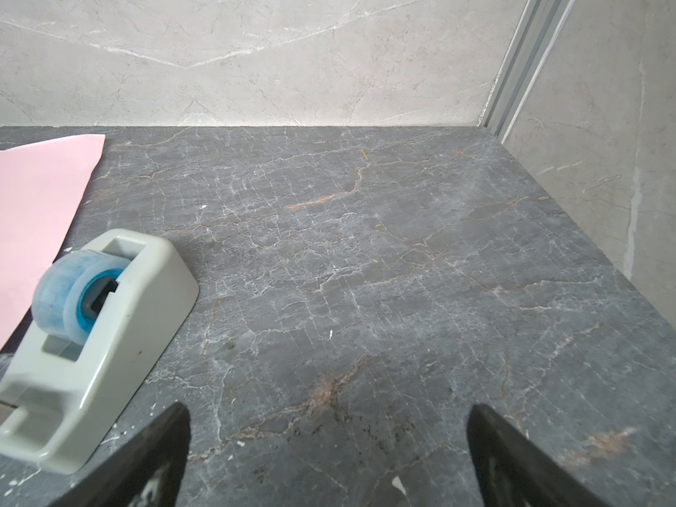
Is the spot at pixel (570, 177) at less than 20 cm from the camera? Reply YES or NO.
NO.

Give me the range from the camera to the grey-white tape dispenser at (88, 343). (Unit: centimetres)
14.2

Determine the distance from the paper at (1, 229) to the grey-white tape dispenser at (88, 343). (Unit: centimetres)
20.4

